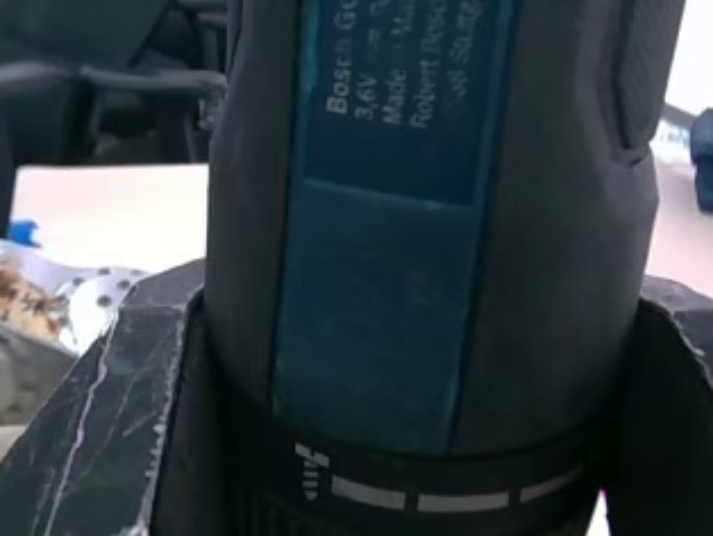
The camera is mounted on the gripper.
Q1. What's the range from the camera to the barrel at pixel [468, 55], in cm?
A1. 5.9

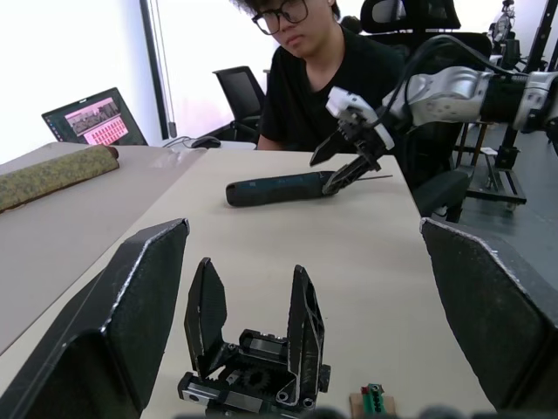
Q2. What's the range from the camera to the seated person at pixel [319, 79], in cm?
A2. 84.6

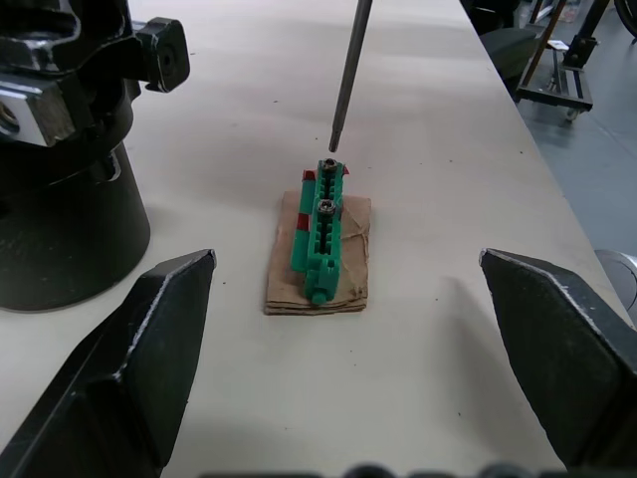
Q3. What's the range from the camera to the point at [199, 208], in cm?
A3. 13.0

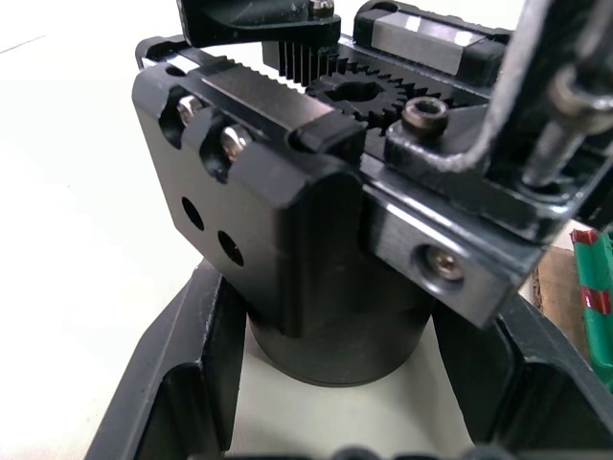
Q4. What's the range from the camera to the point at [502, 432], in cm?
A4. 6.4

